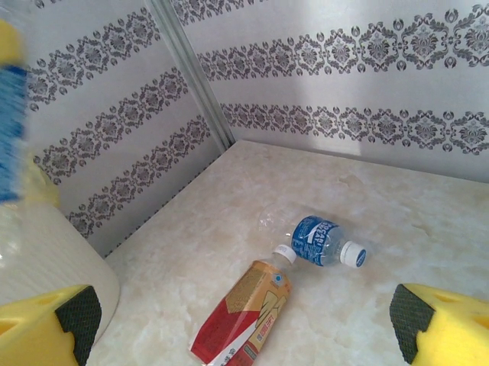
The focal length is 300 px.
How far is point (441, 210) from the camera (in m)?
0.425
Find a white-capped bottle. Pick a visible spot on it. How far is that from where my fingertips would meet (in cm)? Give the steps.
Where the fingertips would meet: pixel (246, 299), depth: about 9.3 cm
White-capped bottle: pixel (318, 240), depth: about 39.9 cm
Ahead = object depth - fingertip depth = 39.9 - 9.3 = 30.6 cm
Right of the fingertips: about 9.7 cm
Down from the fingertips: about 3.7 cm
Total distance = sqrt(ahead^2 + right^2 + down^2) = sqrt(30.6^2 + 9.7^2 + 3.7^2) = 32.3 cm
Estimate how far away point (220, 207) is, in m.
0.625
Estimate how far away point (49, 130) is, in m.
0.577
